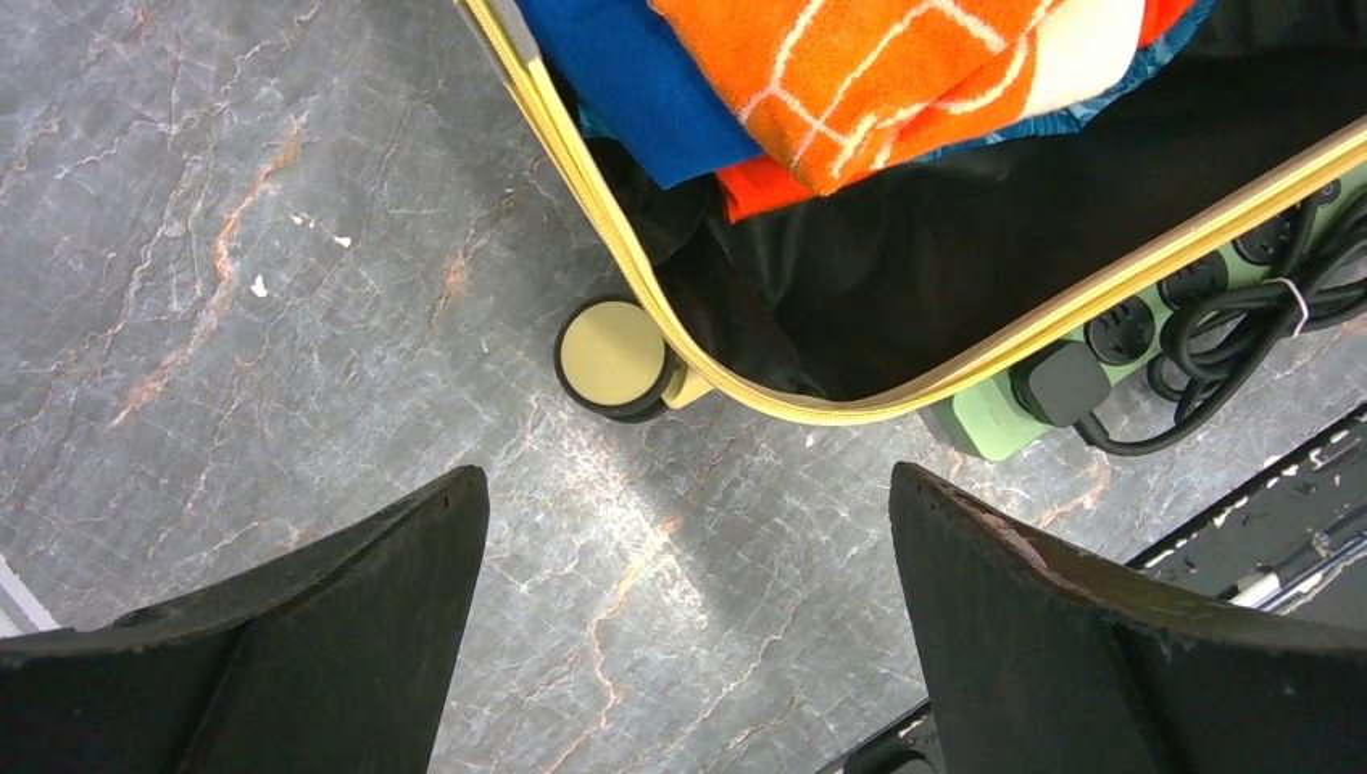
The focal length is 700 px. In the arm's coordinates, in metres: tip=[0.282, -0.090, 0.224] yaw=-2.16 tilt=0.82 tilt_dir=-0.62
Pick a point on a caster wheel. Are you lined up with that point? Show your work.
Caster wheel: pixel (614, 355)
Going straight down, the gripper lands at: (675, 407)
Offset right in the picture ≈ -0.026 m
Offset up in the picture ≈ 0.024 m
Picture right, in the arm's axes = (cos(yaw), sin(yaw)) = (cos(-2.16), sin(-2.16)) = (-0.556, -0.831)
Picture up, in the arm's axes = (-sin(yaw), cos(yaw)) = (0.831, -0.556)
Move = offset right · picture right + offset up · picture up = -0.026 · (-0.556, -0.831) + 0.024 · (0.831, -0.556) = (0.034, 0.008) m
New position = tip + move = (0.282, -0.090) + (0.034, 0.008) = (0.316, -0.082) m
Distance to move = √(0.034² + 0.008²) = 0.035 m
Lined up (within 0.02 m)? 0.035 ≥ 0.02, so no
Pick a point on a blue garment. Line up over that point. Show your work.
Blue garment: pixel (610, 44)
Going straight down, the gripper lands at: (675, 407)
Offset right in the picture ≈ -0.024 m
Offset up in the picture ≈ 0.145 m
Picture right, in the arm's axes = (cos(yaw), sin(yaw)) = (cos(-2.16), sin(-2.16)) = (-0.556, -0.831)
Picture up, in the arm's axes = (-sin(yaw), cos(yaw)) = (0.831, -0.556)
Move = offset right · picture right + offset up · picture up = -0.024 · (-0.556, -0.831) + 0.145 · (0.831, -0.556) = (0.134, -0.061) m
New position = tip + move = (0.282, -0.090) + (0.134, -0.061) = (0.416, -0.151) m
Distance to move = √(0.134² + (-0.061)²) = 0.147 m
Lined up to begin with (within 0.02 m)? 0.147 ≥ 0.02, so no
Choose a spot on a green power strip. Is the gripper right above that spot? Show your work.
Green power strip: pixel (988, 428)
Going straight down, the gripper lands at: (675, 407)
Offset right in the picture ≈ 0.157 m
Offset up in the picture ≈ -0.014 m
Picture right, in the arm's axes = (cos(yaw), sin(yaw)) = (cos(-2.16), sin(-2.16)) = (-0.556, -0.831)
Picture up, in the arm's axes = (-sin(yaw), cos(yaw)) = (0.831, -0.556)
Move = offset right · picture right + offset up · picture up = 0.157 · (-0.556, -0.831) + (-0.014) · (0.831, -0.556) = (-0.099, -0.123) m
New position = tip + move = (0.282, -0.090) + (-0.099, -0.123) = (0.183, -0.213) m
Distance to move = √((-0.099)² + (-0.123)²) = 0.158 m
Lined up (within 0.02 m)? 0.158 ≥ 0.02, so no
